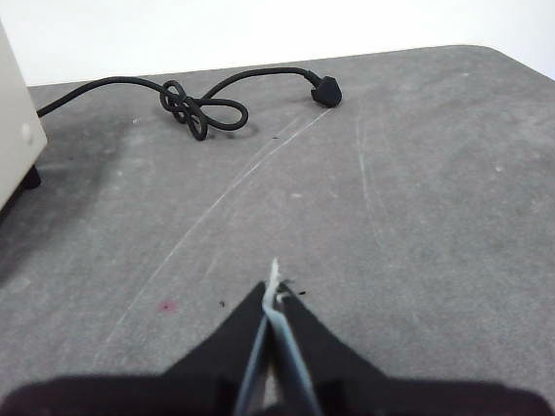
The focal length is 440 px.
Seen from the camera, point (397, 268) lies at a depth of 11.8 inches.
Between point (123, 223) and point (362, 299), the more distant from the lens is point (123, 223).
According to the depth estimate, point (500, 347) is 9.6 inches from the camera.
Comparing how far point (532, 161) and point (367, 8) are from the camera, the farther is point (367, 8).
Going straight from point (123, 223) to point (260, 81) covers 13.7 inches.
